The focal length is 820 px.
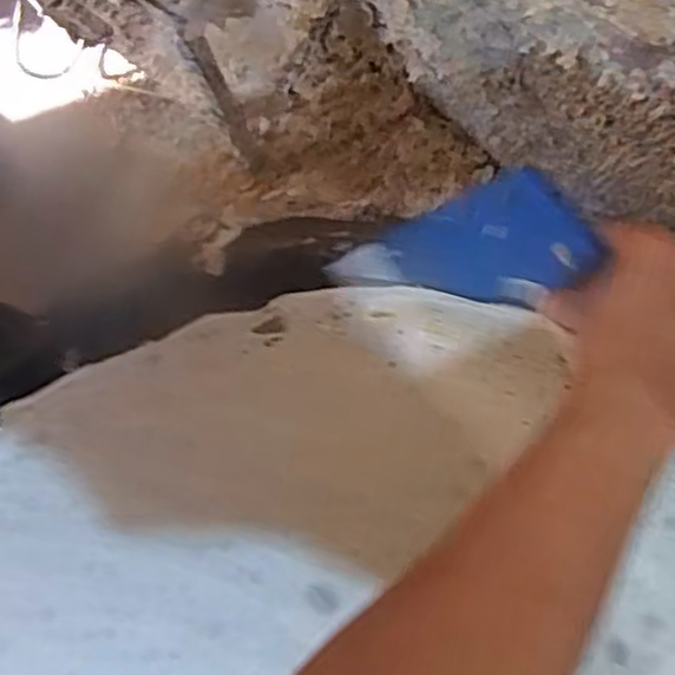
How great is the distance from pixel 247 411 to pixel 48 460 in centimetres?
11.1

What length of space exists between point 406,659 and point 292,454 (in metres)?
0.215

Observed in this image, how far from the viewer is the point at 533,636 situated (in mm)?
276

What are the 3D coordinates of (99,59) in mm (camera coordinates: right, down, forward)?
(-377, -441, 1255)

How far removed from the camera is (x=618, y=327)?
35.1cm

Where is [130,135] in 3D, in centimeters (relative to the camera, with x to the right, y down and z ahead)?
(-32.6, -32.2, 127.2)

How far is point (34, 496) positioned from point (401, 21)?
70.2cm

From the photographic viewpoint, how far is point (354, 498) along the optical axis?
0.477 m

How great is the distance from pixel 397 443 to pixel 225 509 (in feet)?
0.328

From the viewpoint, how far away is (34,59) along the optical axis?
1.268 m

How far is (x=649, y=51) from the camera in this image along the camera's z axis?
2.013 feet

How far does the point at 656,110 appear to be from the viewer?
679 mm

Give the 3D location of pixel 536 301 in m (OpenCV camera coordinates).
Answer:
(0.107, -0.021, 0.441)

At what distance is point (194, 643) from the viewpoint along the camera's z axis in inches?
18.77

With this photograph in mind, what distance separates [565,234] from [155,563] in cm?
28.3

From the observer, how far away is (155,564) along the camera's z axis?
484 mm

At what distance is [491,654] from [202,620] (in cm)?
24.1

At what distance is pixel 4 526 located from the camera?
1.588ft
